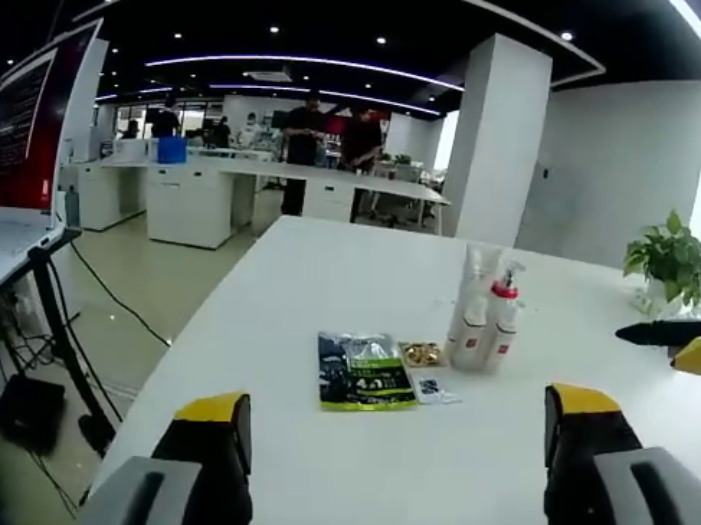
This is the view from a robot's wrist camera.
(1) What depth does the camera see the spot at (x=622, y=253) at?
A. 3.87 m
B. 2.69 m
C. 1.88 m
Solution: C.
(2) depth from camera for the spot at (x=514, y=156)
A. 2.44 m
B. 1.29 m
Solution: A.
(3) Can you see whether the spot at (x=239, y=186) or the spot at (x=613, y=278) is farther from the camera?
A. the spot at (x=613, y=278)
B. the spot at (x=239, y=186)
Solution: B.
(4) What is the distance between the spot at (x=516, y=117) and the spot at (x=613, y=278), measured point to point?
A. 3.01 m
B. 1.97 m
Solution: B.
